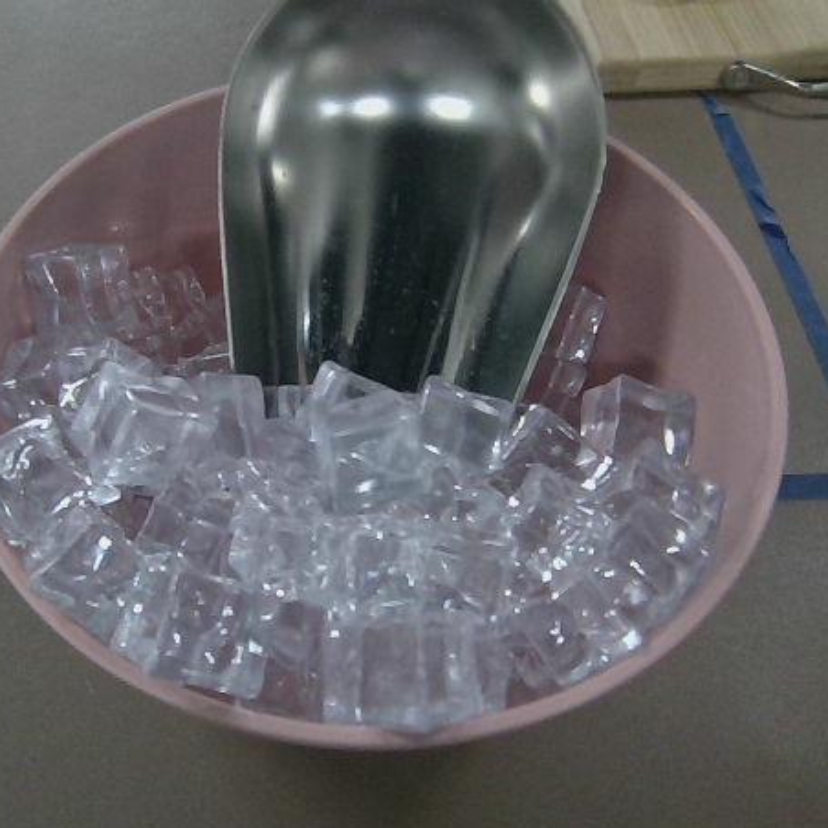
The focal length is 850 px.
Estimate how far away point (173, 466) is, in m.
0.202
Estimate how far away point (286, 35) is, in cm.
22.2
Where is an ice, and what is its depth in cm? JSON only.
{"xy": [629, 411], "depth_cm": 23.5}
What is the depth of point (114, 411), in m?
0.207
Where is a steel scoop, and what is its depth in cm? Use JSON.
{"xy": [413, 145], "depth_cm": 21.9}
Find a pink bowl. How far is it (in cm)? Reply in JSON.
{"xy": [686, 328], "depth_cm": 23.9}
